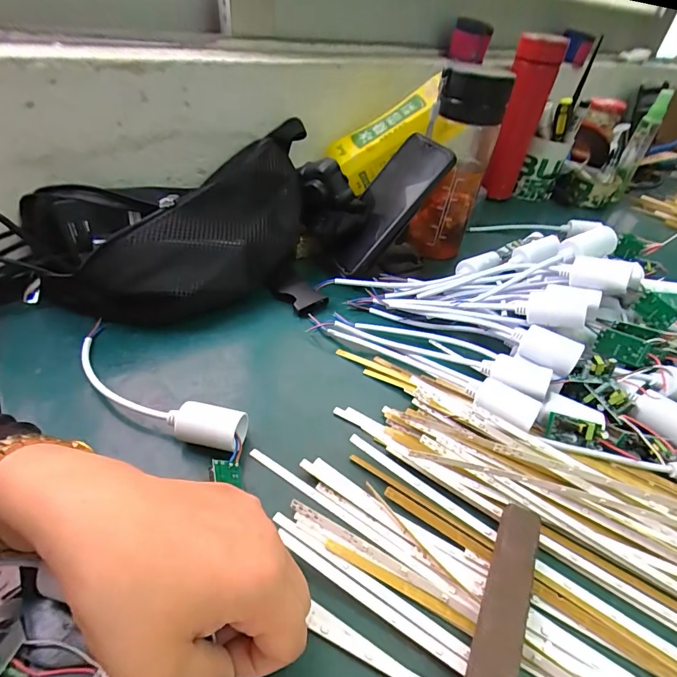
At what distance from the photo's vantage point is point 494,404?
29.9 cm

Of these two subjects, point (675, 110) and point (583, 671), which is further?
point (675, 110)

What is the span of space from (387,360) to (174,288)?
20.1 centimetres

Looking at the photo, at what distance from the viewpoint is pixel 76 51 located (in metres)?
0.349

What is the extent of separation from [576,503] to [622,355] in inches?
5.47

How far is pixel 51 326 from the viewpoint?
1.201ft

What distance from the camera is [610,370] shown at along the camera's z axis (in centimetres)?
32.8

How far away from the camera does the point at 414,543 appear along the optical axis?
0.819ft

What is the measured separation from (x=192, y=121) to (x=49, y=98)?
121 mm

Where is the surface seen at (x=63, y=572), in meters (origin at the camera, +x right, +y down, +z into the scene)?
(-0.104, 0.088, 0.153)

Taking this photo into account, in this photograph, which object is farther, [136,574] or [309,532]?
[309,532]

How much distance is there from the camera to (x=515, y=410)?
0.294 meters

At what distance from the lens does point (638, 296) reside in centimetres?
35.7

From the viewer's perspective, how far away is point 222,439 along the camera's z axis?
27.3 cm

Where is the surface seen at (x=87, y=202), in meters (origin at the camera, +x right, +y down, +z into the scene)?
(-0.225, -0.122, 0.364)

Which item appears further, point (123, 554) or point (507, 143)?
point (507, 143)

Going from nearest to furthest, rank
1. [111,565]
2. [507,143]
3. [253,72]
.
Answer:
[111,565], [253,72], [507,143]

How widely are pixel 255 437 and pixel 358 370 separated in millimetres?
108

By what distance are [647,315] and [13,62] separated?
56.5 cm

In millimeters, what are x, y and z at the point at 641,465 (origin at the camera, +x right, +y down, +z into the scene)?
(222, 93, 297)

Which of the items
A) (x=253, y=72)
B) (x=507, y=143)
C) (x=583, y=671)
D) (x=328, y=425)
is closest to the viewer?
(x=583, y=671)

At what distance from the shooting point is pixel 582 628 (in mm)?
223

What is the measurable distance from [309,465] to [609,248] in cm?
33.4
